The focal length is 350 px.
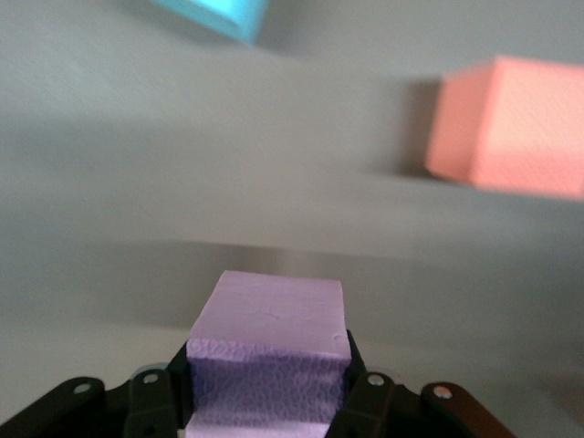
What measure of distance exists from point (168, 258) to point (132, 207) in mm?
42

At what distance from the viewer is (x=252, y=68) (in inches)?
8.40

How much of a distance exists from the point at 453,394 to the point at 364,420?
34mm

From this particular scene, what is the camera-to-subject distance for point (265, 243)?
0.798 ft

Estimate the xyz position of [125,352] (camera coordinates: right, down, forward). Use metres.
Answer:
(-0.128, 0.098, 0.266)

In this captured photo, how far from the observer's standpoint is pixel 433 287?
0.254 m

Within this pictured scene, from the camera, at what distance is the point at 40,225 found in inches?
9.39

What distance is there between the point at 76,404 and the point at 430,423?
10.0cm

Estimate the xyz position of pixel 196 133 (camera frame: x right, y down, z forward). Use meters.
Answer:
(-0.062, -0.056, 0.223)

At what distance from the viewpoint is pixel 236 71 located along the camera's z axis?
21.4cm

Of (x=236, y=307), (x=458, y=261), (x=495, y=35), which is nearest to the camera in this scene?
(x=236, y=307)

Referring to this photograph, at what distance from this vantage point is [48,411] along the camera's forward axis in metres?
0.095

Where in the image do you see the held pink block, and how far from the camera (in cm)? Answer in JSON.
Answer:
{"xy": [269, 333], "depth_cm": 13.0}

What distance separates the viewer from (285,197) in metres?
0.235

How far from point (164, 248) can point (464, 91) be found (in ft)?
0.679

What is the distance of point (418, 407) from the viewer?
0.352 feet

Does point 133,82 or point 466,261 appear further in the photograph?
point 466,261

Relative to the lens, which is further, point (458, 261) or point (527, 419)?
point (527, 419)
